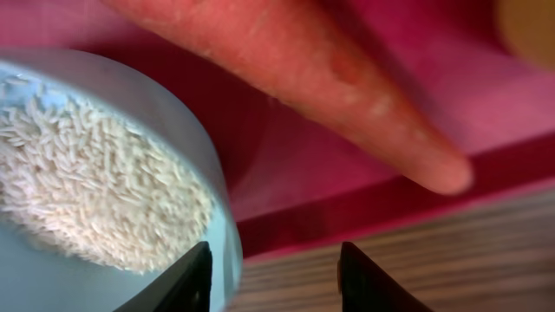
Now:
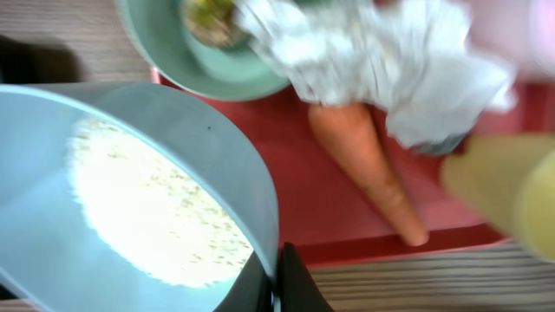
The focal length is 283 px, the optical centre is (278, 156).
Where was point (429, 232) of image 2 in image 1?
[472, 160]
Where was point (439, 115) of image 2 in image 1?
out of view
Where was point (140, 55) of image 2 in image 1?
out of view
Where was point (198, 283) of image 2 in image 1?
out of view
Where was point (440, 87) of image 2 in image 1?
out of view
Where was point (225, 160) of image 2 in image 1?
moved
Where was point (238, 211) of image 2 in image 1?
moved
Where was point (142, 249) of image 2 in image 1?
out of view
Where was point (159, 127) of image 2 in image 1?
moved
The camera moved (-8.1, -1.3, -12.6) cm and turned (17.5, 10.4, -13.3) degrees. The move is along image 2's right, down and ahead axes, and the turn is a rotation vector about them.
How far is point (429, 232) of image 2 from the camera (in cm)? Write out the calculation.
Match in image 1: (472, 160)
Lens distortion: small
With the camera's turn undone = (472, 160) rotated by (-17.5, -10.4, 13.3) degrees = (400, 283)
Disparity in y = 283 − 232 = 51 px
Pixels from centre = 283 − 156 = 127 px
Depth = (focal length × move down − pixels from centre × move ahead) ÷ disparity = (283 × (-1.3) − 127 × (-12.6)) ÷ 51 = (-367.9 − (-1600.2)) ÷ 51 = 1232.3 ÷ 51 = 24.2 cm
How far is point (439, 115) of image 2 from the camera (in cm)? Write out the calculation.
Match in image 1: out of view, so can't triangulate
Estimated depth ≈ 14.5 cm
